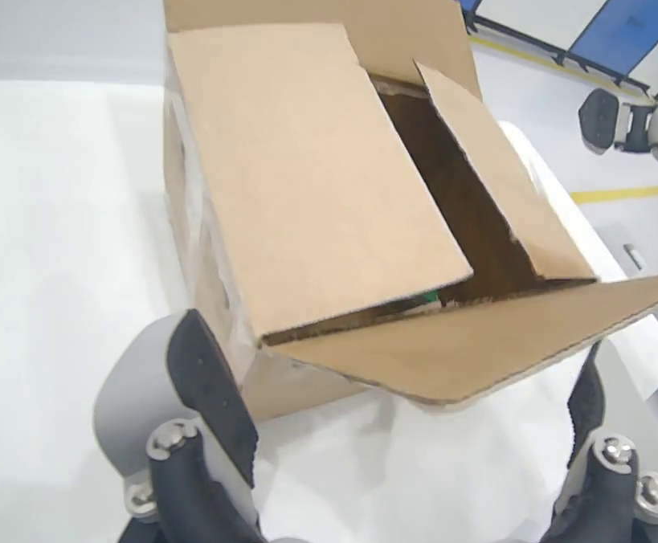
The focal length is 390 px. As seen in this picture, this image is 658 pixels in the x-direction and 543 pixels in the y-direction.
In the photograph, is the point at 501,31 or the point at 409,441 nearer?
the point at 409,441

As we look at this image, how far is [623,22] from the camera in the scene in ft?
10.825

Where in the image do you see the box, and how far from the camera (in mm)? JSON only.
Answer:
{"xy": [308, 177], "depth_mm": 237}

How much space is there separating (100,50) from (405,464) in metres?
1.709

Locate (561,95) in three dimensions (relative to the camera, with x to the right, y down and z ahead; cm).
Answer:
(196.6, -153.6, 315.3)

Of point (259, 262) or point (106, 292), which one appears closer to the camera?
point (259, 262)

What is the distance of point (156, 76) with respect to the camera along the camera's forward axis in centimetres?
151.2

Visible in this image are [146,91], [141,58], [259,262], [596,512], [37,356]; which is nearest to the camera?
[596,512]

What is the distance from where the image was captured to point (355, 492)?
0.294 m

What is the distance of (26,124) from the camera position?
408 millimetres

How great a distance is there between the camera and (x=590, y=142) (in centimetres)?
34.5

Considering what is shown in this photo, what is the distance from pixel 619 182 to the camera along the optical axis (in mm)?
2721

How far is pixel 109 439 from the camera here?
0.086m

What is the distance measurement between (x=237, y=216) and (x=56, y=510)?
221 millimetres

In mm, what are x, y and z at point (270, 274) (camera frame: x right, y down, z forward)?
(-28, 2, 199)

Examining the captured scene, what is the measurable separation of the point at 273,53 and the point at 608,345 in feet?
0.910

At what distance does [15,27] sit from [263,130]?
1.671m

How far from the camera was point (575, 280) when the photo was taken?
0.287 m
